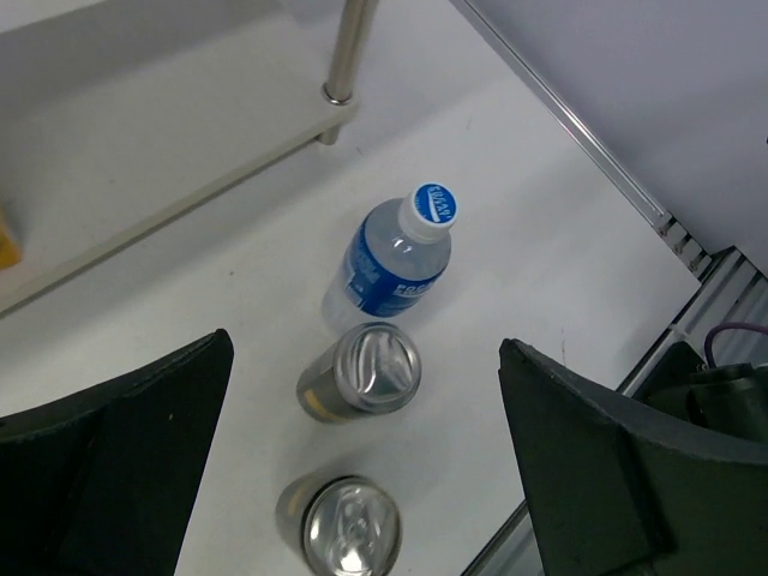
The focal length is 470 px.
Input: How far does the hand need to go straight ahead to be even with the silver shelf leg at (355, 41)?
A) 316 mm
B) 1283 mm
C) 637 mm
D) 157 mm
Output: A
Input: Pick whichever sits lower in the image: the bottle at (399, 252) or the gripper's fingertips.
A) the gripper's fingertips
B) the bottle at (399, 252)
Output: A
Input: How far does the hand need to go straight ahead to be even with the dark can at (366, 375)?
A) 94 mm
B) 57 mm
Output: B
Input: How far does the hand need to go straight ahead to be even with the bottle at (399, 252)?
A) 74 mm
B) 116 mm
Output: B
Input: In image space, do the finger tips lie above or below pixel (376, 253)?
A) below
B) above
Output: A
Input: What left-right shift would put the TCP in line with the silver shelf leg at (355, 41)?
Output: left: 20 mm
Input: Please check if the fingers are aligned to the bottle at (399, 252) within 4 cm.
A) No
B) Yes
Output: A
